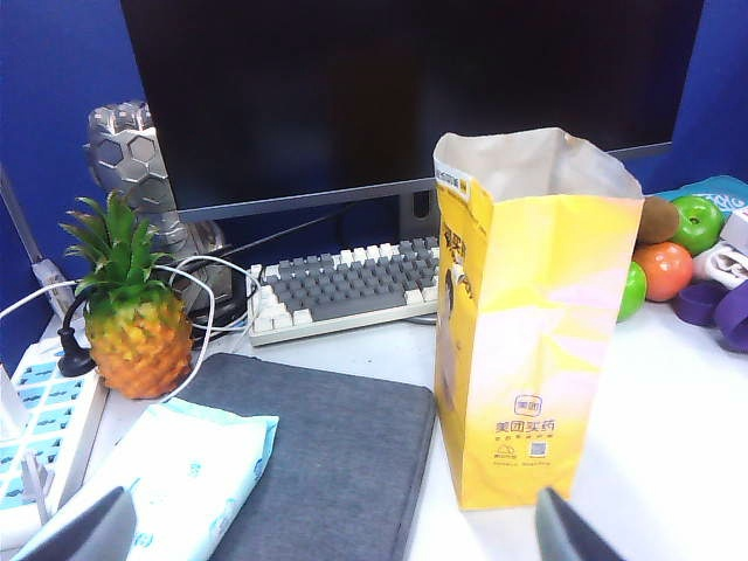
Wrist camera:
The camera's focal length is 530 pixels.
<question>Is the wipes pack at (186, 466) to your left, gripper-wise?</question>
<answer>yes</answer>
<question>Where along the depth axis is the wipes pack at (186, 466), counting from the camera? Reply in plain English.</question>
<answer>Roughly 431 mm.</answer>
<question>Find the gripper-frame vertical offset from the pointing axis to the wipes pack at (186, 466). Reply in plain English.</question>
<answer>Move 261 mm down.</answer>
